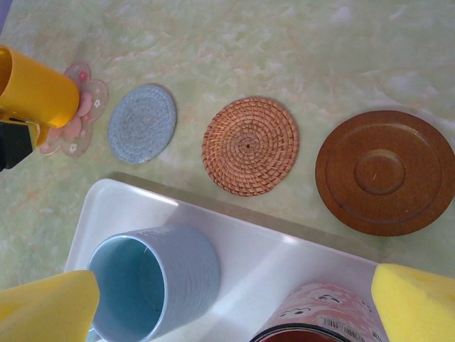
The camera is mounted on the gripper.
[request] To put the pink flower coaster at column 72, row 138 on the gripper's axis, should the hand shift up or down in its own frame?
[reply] down
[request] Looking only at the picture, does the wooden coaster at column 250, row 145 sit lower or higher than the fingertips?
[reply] higher
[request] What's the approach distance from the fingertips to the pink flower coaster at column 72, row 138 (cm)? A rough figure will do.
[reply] 32
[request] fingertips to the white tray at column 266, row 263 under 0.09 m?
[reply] nope
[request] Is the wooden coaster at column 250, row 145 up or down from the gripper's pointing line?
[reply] down
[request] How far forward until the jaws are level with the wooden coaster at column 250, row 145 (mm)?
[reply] 209
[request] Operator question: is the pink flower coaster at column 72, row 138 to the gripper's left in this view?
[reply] yep
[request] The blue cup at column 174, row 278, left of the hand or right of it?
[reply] left
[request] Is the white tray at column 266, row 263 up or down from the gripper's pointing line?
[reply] down
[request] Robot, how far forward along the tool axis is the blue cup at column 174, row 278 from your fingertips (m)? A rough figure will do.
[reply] 0.09
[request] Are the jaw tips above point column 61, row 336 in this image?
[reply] yep
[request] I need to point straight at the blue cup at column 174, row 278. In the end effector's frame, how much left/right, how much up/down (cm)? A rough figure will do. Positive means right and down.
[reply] [-5, 10]
